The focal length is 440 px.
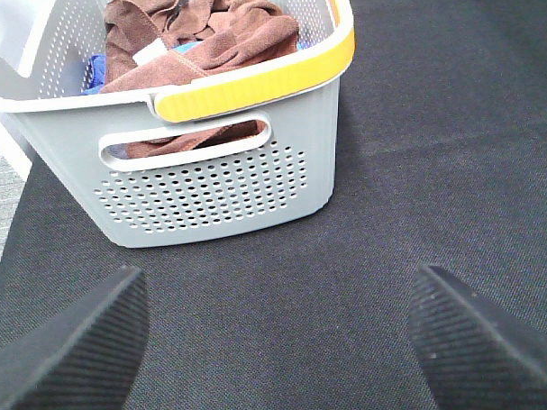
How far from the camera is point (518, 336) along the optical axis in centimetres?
8.3

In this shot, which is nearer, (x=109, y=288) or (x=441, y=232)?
(x=109, y=288)

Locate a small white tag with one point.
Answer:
(151, 53)

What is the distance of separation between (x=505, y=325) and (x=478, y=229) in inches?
14.00

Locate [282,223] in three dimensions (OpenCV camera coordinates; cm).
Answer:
(0.9, 1.9, 44.0)

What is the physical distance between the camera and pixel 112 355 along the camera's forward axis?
0.325ft

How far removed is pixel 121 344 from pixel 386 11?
2.177 ft

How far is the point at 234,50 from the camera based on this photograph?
43.8 cm

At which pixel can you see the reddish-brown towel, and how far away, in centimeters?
(217, 34), 44.2 centimeters

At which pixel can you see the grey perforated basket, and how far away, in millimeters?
[217,188], 369 millimeters

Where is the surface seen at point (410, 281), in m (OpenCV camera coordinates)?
(0.119, 0.066, 0.389)

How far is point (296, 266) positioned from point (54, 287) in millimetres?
225

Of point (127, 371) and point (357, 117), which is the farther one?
point (357, 117)

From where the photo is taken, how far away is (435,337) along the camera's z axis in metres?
0.107

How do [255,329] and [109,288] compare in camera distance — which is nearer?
[109,288]

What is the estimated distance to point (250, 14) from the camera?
53.3 centimetres

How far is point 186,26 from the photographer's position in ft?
1.863

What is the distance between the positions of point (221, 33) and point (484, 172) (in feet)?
0.989

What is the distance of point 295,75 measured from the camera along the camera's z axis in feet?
0.914

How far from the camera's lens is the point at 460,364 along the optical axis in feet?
0.315
